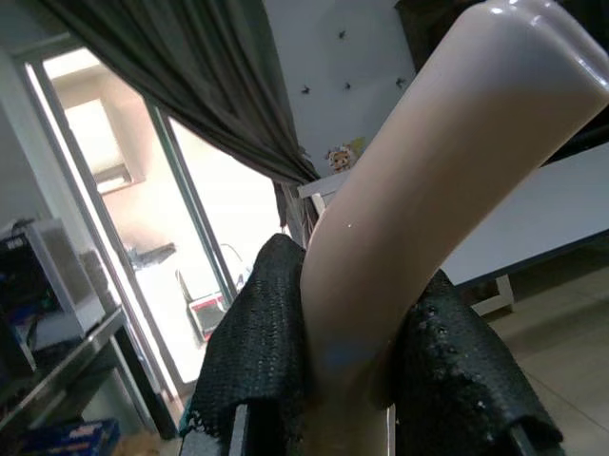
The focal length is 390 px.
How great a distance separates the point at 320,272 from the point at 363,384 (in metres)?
0.02

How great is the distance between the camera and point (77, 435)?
100.0 cm

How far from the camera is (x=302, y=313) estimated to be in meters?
0.07

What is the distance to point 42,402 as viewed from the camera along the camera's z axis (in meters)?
0.94

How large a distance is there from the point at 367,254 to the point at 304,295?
0.043 feet

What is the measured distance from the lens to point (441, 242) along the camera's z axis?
2.48 inches

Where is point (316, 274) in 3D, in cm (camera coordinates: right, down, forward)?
(0.2, 0.9, 6.7)

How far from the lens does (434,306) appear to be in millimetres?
66

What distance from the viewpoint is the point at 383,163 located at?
6.3 cm

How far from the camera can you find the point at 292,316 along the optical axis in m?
0.06

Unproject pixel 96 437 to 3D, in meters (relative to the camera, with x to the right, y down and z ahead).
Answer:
(-0.538, 0.558, 0.990)

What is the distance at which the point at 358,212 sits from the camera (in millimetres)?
64

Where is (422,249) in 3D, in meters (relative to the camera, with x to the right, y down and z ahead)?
(0.019, 0.004, 0.063)

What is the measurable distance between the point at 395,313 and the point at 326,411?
22 mm

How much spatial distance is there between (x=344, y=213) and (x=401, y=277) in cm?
1.4

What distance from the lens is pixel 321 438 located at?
0.07 m
